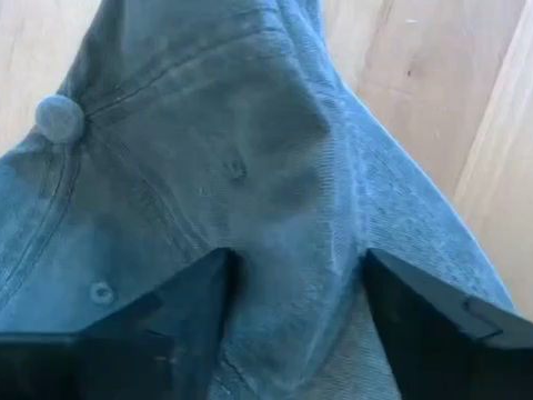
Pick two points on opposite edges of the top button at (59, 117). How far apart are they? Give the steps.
Physical size ≈ 1.5 cm
Edges: (59, 95), (59, 143)
Apparent size = 143 − 95 = 48 px
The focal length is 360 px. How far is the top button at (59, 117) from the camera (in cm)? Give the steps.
Depth = focal length × physical size / apparent size = 360 × 1.5 / 48 = 11.2 cm
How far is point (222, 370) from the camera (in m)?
0.10
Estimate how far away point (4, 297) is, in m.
0.11
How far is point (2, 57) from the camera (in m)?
0.15
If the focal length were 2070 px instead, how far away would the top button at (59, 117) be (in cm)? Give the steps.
Depth = focal length × physical size / apparent size = 2070 × 1.5 / 48 = 64.7 cm
